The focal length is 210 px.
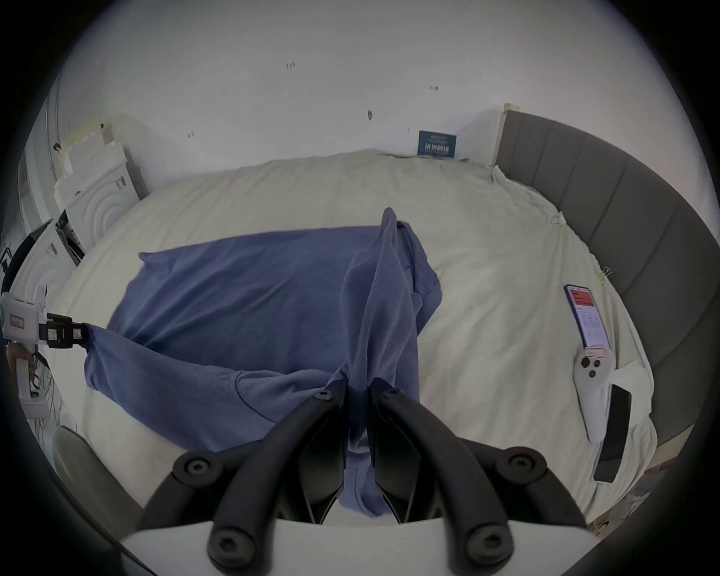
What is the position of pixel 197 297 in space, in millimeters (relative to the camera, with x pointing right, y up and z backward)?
(-251, -14, -265)

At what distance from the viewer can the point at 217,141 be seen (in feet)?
2.538

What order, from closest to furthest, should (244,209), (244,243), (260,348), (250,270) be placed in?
(260,348) < (250,270) < (244,243) < (244,209)

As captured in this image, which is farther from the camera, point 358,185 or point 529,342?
point 358,185

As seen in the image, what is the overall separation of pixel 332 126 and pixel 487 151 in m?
0.732

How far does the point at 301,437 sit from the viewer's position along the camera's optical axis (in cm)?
5.8

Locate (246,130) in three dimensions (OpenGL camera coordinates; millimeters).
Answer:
(-559, 774, -755)

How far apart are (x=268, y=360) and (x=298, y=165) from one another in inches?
29.07

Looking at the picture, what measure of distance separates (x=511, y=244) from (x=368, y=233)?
0.268m

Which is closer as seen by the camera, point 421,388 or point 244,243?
point 421,388

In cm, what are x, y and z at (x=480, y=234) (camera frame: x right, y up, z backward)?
(22.1, 10.0, -34.6)

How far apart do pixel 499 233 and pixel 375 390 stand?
40.1 cm

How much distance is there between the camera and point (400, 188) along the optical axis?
0.483m

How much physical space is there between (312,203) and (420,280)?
319 mm

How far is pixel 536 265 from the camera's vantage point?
0.288 meters

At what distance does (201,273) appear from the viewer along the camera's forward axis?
0.296m

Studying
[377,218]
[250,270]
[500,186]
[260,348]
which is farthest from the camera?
[500,186]

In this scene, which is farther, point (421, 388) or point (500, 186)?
point (500, 186)

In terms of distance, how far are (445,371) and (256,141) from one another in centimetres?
117.4

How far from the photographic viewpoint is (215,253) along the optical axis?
1.059ft

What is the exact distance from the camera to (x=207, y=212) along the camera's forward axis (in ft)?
1.536

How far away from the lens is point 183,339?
0.221 meters

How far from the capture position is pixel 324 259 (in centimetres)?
28.7
